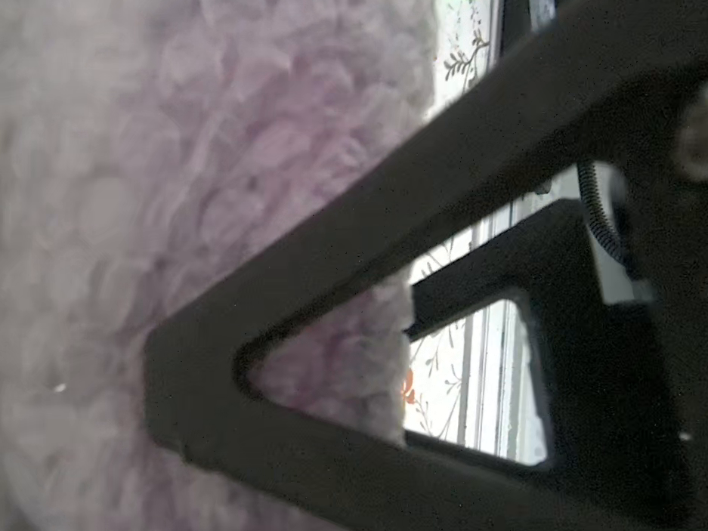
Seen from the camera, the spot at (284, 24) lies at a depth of 0.073 m.
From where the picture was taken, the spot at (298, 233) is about 0.061 m away.
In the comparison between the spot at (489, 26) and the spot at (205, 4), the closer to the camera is the spot at (205, 4).
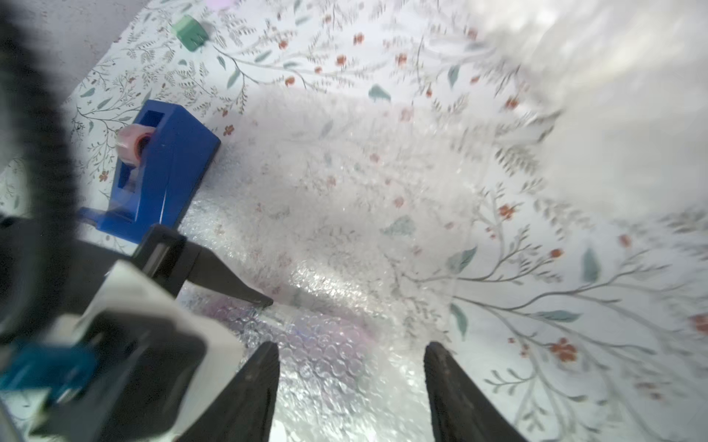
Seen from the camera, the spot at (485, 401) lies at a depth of 0.066 m.
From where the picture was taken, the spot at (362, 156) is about 0.278 m away.
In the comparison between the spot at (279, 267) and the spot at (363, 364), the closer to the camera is the spot at (363, 364).
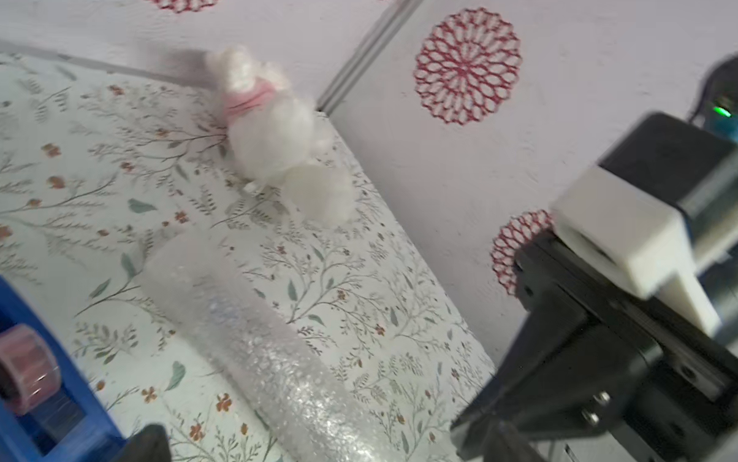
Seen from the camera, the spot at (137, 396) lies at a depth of 0.320 m.
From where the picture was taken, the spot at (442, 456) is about 0.531 m away.
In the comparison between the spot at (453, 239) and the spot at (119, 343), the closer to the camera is the spot at (119, 343).
